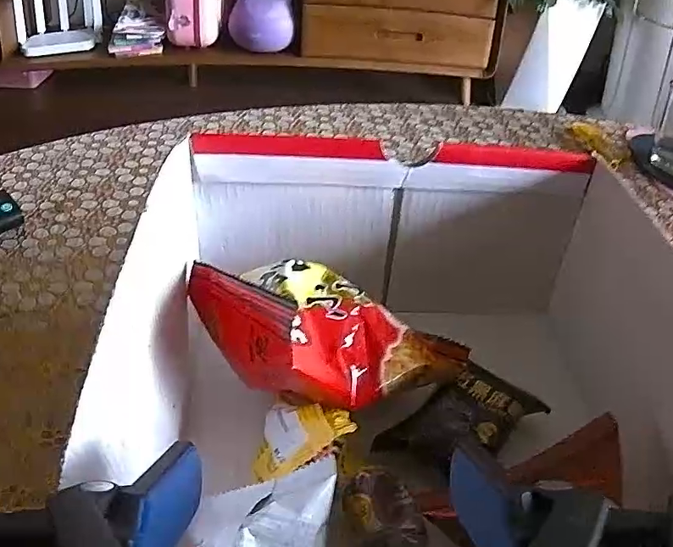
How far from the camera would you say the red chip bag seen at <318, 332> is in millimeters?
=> As far as I can tell, the red chip bag seen at <318, 332> is 252 mm from the camera.
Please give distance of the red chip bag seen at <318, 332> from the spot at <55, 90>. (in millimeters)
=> The 3D distance between the red chip bag seen at <318, 332> and the spot at <55, 90> comes to 1778 mm.
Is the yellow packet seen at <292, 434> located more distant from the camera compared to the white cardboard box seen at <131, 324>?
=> yes
